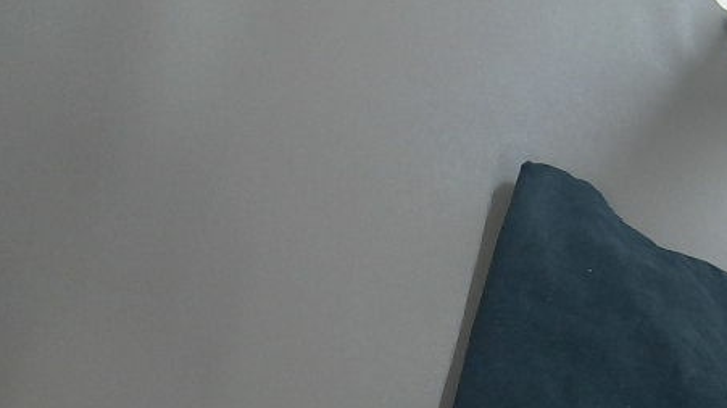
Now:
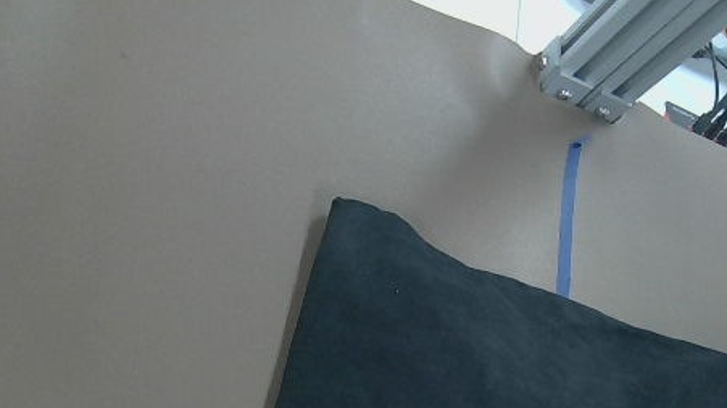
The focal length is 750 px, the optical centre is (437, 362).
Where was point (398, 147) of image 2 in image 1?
[588, 109]
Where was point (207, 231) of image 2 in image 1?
[388, 193]
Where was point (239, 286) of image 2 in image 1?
[420, 256]
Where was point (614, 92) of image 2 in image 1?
out of view
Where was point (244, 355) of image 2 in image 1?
[424, 334]
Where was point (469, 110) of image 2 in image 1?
[662, 71]
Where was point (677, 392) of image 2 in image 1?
out of view
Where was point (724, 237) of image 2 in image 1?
out of view
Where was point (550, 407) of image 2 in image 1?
out of view
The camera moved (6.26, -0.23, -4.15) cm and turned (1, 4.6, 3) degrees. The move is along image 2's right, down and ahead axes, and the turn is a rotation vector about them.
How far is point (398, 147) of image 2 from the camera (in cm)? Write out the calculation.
Match in image 1: (588, 109)
Lens distortion: small
Corrected for the turn = (588, 109) rotated by (-1, -4.6, -3) degrees = (513, 121)
Parallax in x = 513 − 398 = 115 px
Pixels from centre = 513 − 437 = 76 px
Depth = (focal length × move right − pixels from centre × move ahead) / parallax = (750 × 6.26 − 76 × (-4.15)) / 115 = (4695 − (-315.4)) / 115 = 5010.4 / 115 = 43.6 cm
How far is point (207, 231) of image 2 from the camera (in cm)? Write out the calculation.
Match in image 1: (388, 193)
Lens distortion: small
Corrected for the turn = (388, 193) rotated by (-1, -4.6, -3) degrees = (319, 210)
Parallax in x = 319 − 207 = 112 px
Pixels from centre = 319 − 437 = -118 px
Depth = (focal length × move right − pixels from centre × move ahead) / parallax = (750 × 6.26 − (-118) × (-4.15)) / 112 = (4695 − 489.7) / 112 = 4205.3 / 112 = 37.5 cm
